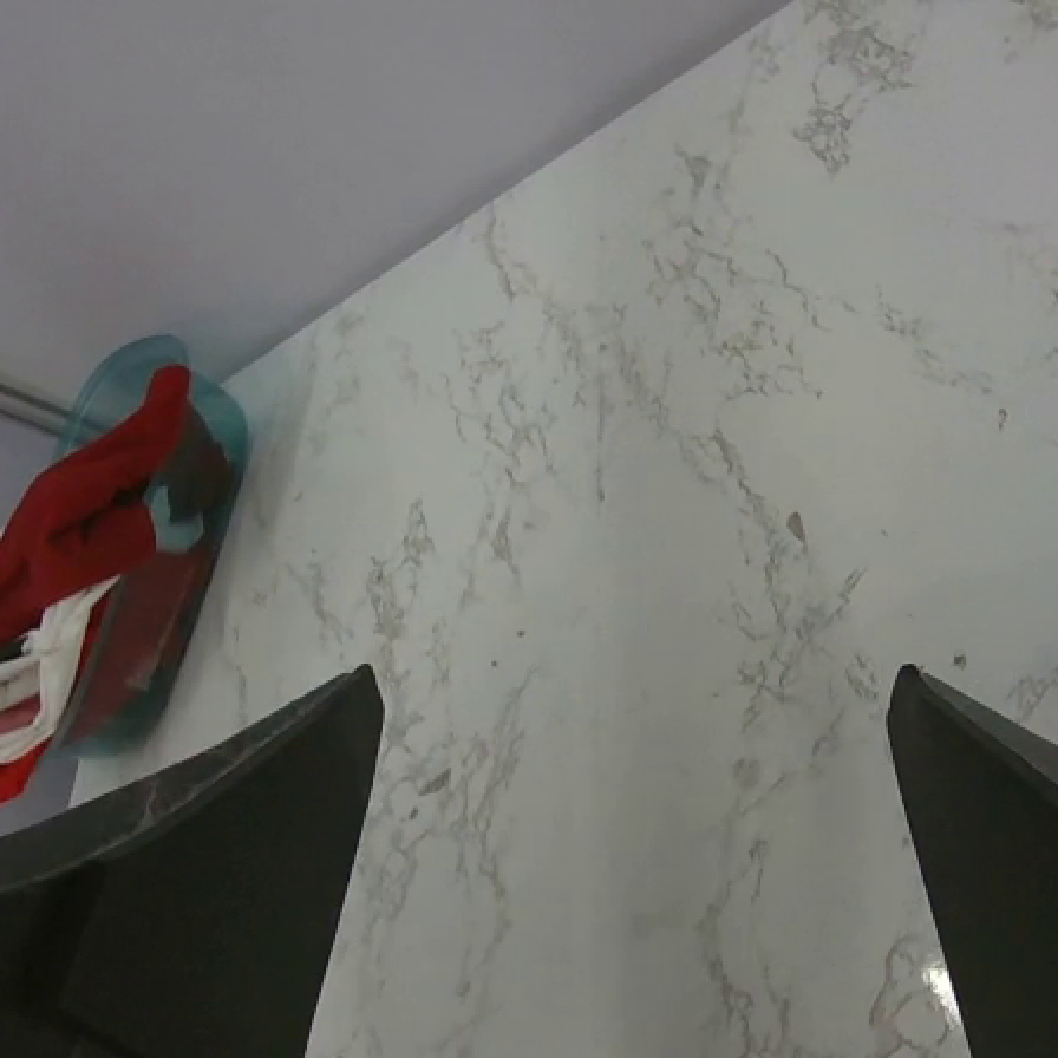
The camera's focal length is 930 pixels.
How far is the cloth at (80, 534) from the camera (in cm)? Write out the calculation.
True span ≈ 8.1 cm
Edge pixels: (33, 480), (115, 574)
Span in pixels = √((115 − 33)² + (574 − 480)²) = 125 px
Distance from the camera = focal length × true span ÷ span in pixels = 930 × 8.1 ÷ 125 = 60.3 cm
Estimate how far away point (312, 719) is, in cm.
12.2
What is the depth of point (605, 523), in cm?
47.1
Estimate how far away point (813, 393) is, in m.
0.415
